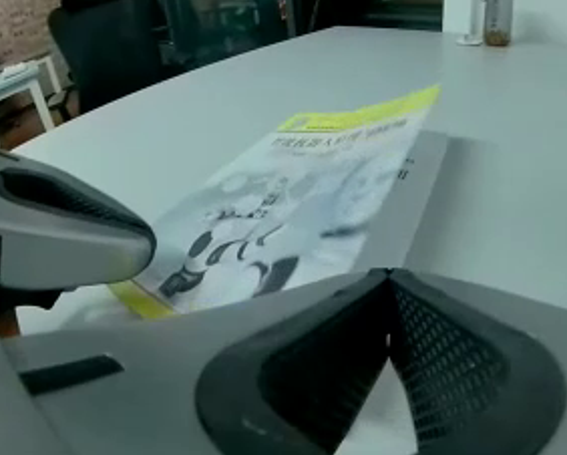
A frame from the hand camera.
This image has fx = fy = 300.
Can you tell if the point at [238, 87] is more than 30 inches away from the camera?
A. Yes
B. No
B
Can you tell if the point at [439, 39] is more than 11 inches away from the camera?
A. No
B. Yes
B
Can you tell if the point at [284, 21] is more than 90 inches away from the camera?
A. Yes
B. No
B
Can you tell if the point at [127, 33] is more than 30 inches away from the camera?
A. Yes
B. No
A
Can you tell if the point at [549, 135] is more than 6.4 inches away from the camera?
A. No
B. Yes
B
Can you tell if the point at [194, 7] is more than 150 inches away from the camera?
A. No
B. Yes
A
